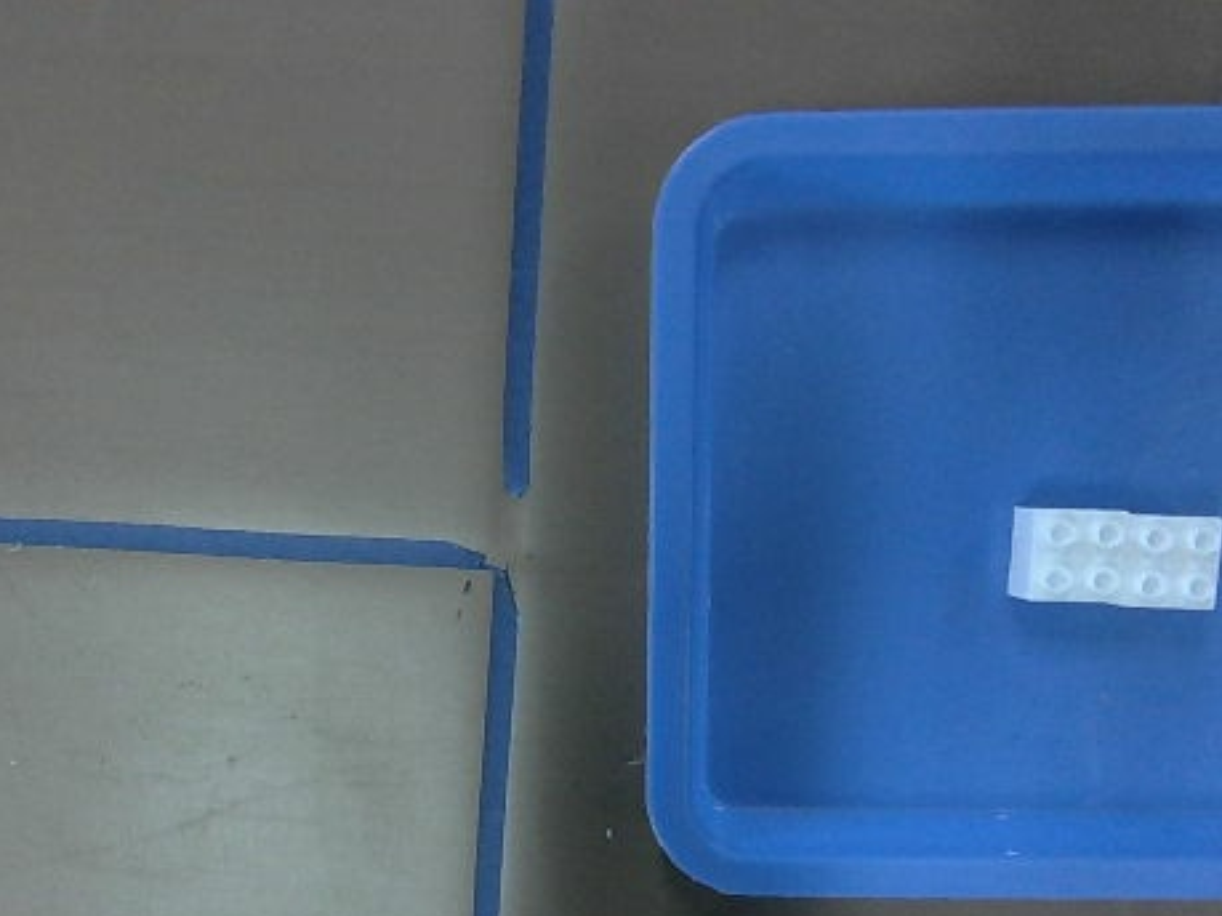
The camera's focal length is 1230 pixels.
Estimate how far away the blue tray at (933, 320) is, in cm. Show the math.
Real size ≈ 26.6 cm
Edges: (979, 113), (979, 896)
Apparent size = 896 − 113 = 783 px
Depth = focal length × real size / apparent size = 1230 × 26.6 / 783 = 41.8 cm
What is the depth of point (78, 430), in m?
0.462
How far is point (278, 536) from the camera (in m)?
0.463
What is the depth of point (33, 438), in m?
0.464
